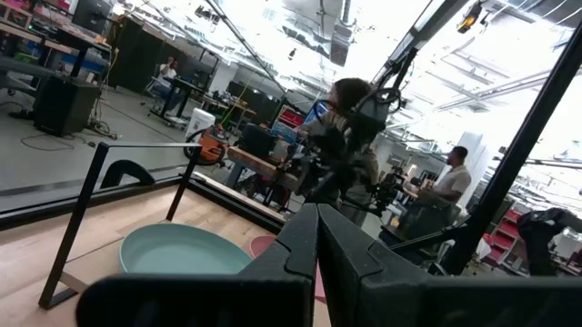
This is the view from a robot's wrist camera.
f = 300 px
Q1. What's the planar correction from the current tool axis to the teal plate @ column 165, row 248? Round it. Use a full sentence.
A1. Depth aside, aligning with the teal plate @ column 165, row 248 needs a move of 7 inches left and 7 inches down.

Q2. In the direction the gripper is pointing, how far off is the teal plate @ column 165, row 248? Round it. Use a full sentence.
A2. The gripper's remaining advance to be level with the teal plate @ column 165, row 248 is 9 inches.

